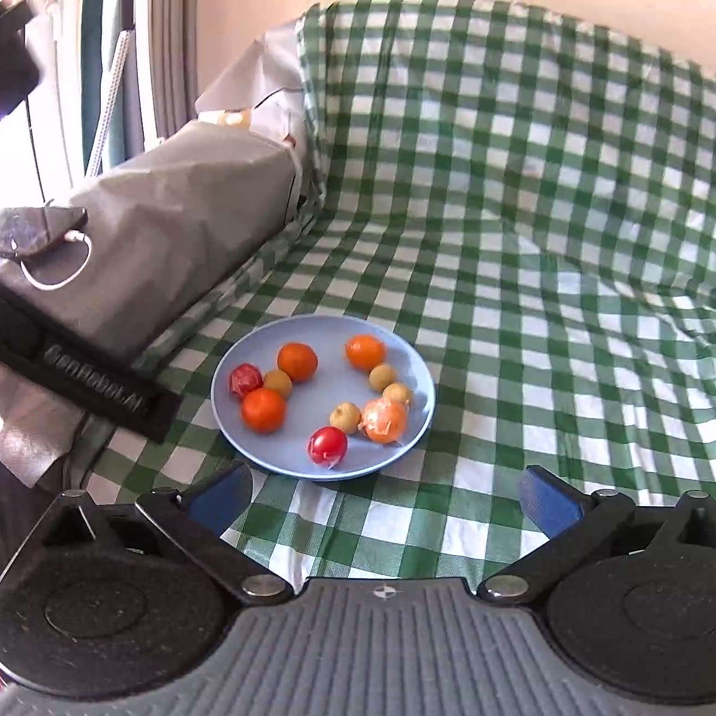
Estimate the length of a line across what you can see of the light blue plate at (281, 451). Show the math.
Actual size ≈ 19.5 cm
Edge pixels: (211, 397), (434, 397)
Size in the image = 434 - 211 = 223 px
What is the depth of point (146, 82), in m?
0.588
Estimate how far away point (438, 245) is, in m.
0.607
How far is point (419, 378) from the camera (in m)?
0.384
